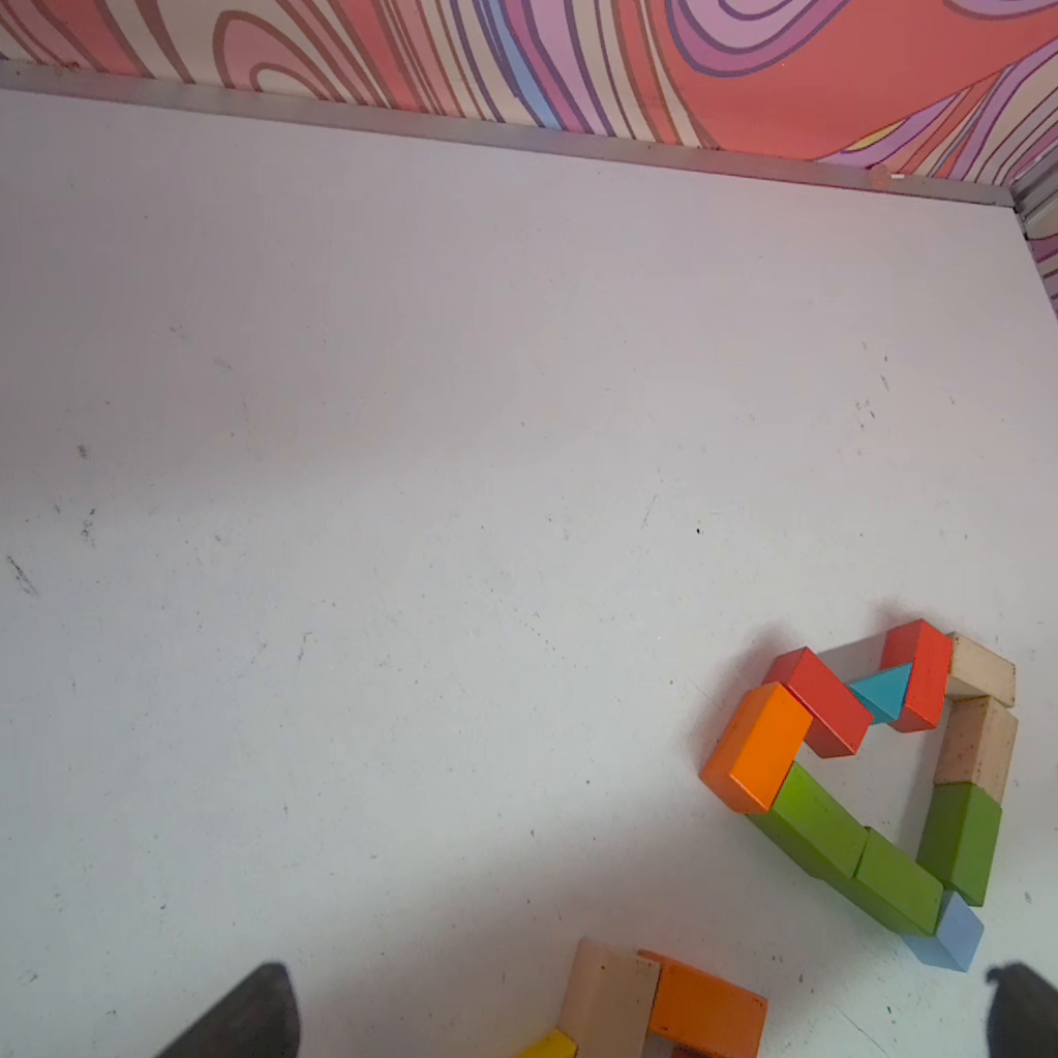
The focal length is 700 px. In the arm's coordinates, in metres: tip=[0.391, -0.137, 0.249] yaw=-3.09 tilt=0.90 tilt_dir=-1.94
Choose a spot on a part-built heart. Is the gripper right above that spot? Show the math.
Part-built heart: at (818, 829)
Where the gripper would land: (378, 909)
Offset right in the picture ≈ 0.214 m
Offset up in the picture ≈ 0.032 m
Picture right, in the arm's axes = (cos(yaw), sin(yaw)) = (cos(-3.09), sin(-3.09)) = (-0.999, -0.052)
Picture up, in the arm's axes = (-sin(yaw), cos(yaw)) = (0.052, -0.999)
Move = offset right · picture right + offset up · picture up = 0.214 · (-0.999, -0.052) + 0.032 · (0.052, -0.999) = (-0.212, -0.043) m
New position = tip + move = (0.391, -0.137) + (-0.212, -0.043) = (0.179, -0.180) m
Length of the move = √((-0.212)² + (-0.043)²) = 0.216 m
Lined up (within 0.02 m)? 0.216 ≥ 0.02, so no
